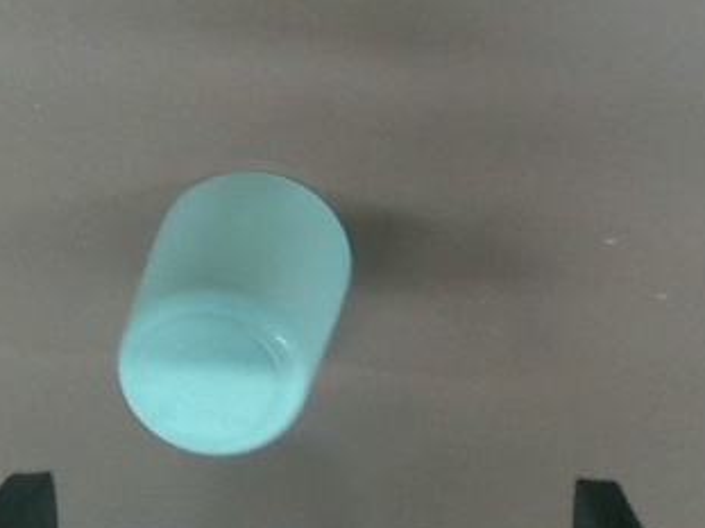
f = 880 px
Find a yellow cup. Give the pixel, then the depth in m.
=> Not in this picture
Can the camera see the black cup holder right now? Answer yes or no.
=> No
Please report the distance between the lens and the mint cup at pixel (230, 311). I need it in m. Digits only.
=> 0.251
